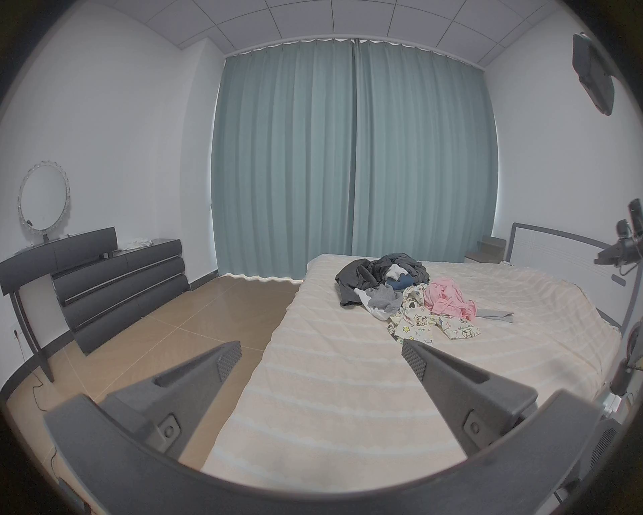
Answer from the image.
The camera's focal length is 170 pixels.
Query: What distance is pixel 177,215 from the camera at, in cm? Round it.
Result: 136 cm.
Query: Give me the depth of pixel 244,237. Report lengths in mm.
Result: 1844 mm.
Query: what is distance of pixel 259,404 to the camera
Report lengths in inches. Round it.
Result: 11 in.
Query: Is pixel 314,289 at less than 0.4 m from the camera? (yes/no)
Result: No.
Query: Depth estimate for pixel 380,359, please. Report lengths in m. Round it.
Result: 0.40 m.
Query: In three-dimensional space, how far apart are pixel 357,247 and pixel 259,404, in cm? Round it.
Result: 154 cm.
